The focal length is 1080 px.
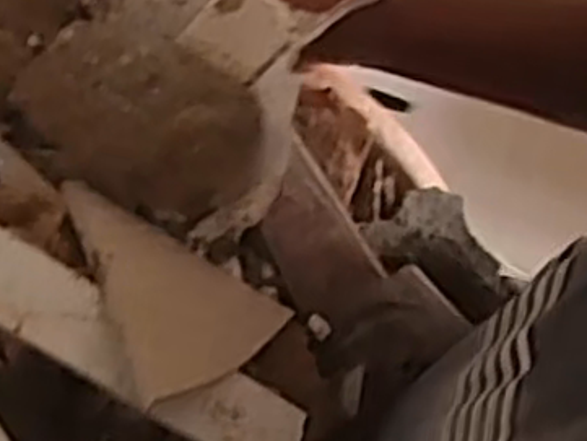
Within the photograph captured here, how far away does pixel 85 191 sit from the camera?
1.541 ft

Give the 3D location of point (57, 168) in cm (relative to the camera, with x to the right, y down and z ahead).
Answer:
(-10.4, -2.3, 47.0)

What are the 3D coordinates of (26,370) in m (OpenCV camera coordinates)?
(-0.113, 0.063, 0.449)

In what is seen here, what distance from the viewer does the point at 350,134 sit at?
553 mm

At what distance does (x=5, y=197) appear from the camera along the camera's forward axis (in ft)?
1.49

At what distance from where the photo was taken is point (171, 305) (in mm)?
445

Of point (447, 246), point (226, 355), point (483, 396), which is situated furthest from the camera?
point (447, 246)

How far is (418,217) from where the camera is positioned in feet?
1.90

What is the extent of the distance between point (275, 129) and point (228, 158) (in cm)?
2.4

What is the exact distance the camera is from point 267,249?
1.685 feet

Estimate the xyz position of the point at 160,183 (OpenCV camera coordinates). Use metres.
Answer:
(-0.059, -0.016, 0.470)

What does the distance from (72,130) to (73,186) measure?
2.7 centimetres

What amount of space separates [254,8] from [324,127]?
9.7 centimetres

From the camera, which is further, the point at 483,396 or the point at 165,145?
the point at 165,145

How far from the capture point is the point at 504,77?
0.50 m

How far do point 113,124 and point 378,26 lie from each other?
133 millimetres

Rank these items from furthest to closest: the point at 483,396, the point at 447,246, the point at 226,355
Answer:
the point at 447,246 → the point at 226,355 → the point at 483,396

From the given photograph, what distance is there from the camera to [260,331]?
481 millimetres

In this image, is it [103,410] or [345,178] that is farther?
[345,178]

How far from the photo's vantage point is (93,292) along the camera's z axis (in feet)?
1.42

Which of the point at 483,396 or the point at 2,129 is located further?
the point at 2,129

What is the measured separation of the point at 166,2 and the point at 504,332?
0.21m

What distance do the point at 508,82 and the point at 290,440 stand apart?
190 millimetres
